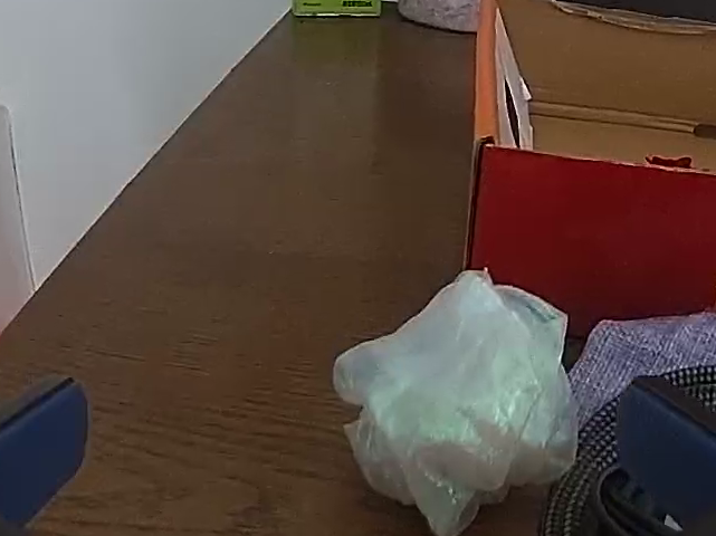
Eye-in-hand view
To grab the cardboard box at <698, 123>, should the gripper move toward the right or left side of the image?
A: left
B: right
B

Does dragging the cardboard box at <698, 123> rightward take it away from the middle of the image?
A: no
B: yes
B

